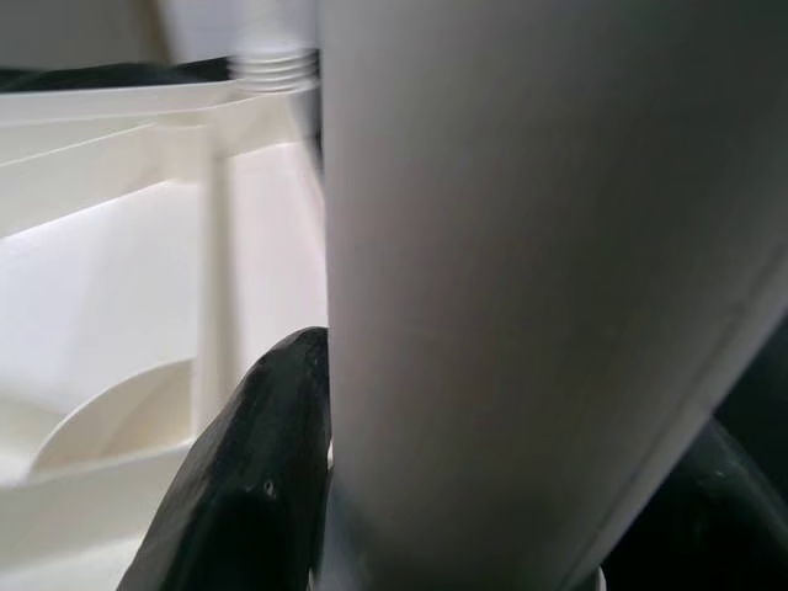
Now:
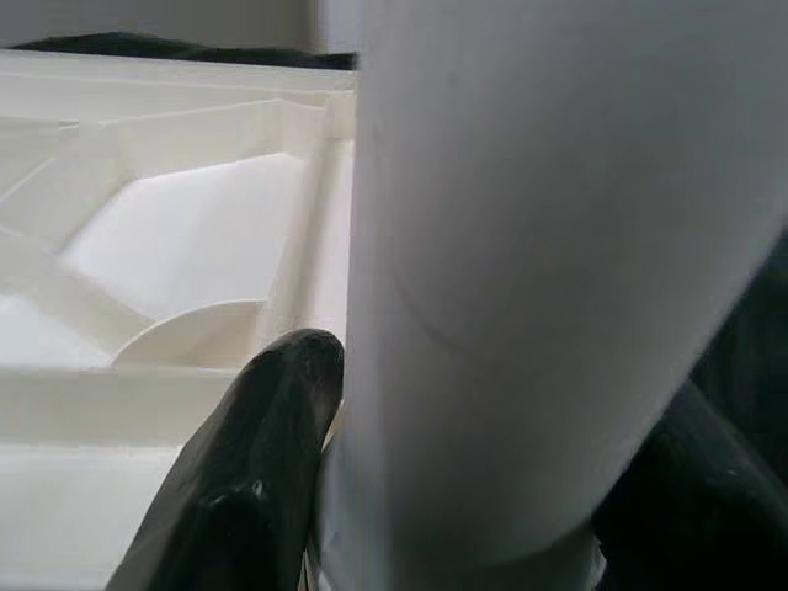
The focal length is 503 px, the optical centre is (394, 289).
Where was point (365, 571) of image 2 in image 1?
out of view
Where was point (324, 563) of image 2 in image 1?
out of view
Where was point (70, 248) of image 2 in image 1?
out of view
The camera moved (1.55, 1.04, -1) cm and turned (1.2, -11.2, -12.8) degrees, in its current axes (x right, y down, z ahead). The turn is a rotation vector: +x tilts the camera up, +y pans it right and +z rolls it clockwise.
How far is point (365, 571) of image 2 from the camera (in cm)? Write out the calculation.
In image 1: out of view, so can't triangulate
Depth by eye ≈ 6.3 cm
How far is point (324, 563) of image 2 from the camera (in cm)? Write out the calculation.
In image 1: out of view, so can't triangulate
Depth by eye ≈ 6.6 cm
